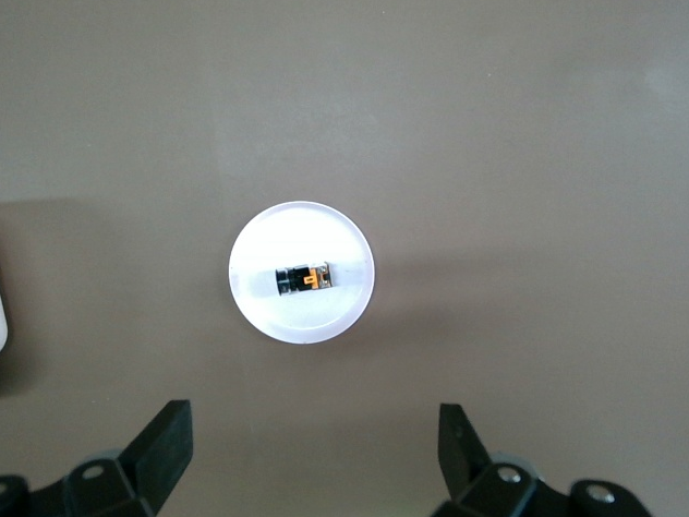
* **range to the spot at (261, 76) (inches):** 20.5
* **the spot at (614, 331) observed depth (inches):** 22.6
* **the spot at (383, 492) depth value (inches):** 24.0
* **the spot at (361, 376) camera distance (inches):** 22.9
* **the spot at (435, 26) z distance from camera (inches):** 20.2
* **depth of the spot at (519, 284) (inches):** 22.2
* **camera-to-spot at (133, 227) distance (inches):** 21.5
